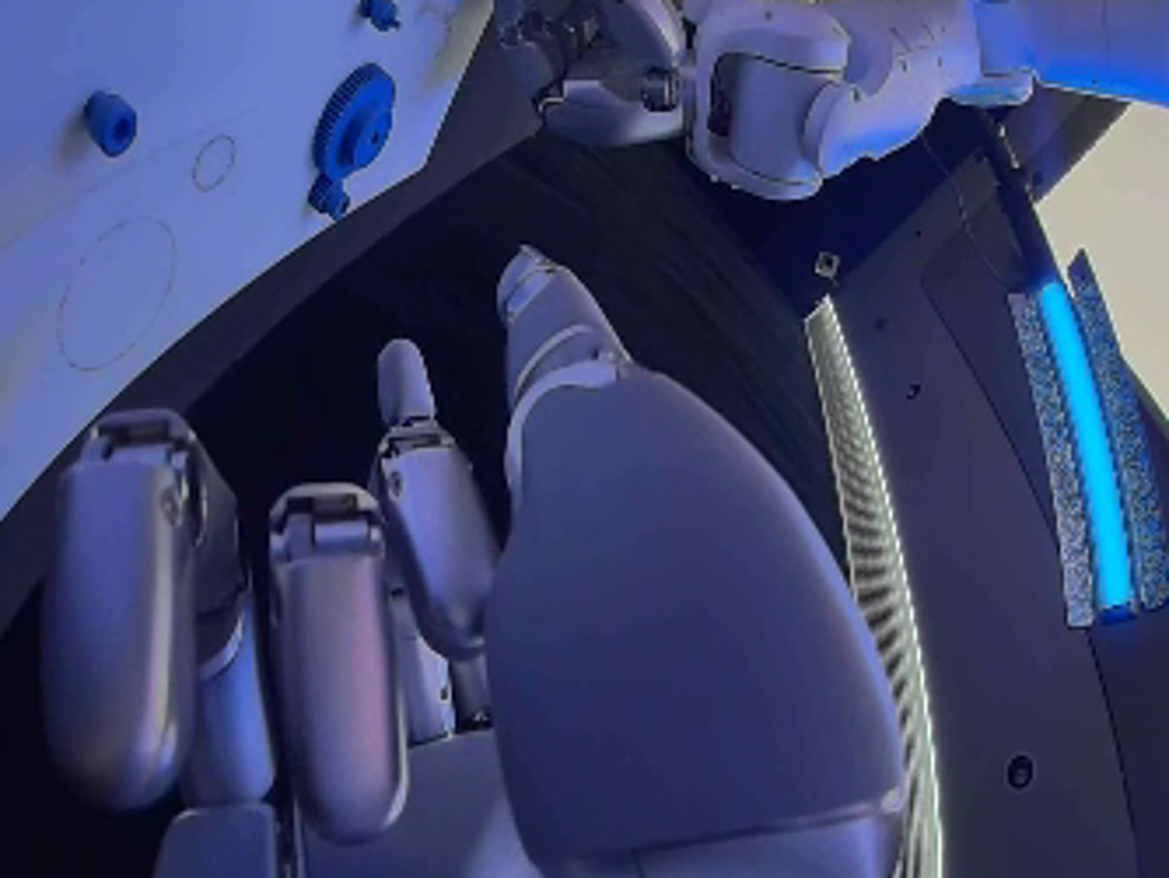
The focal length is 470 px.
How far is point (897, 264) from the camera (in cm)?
241.3
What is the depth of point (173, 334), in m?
0.206
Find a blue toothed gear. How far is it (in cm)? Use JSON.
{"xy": [355, 120], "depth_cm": 23.2}
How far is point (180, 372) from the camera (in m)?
0.242
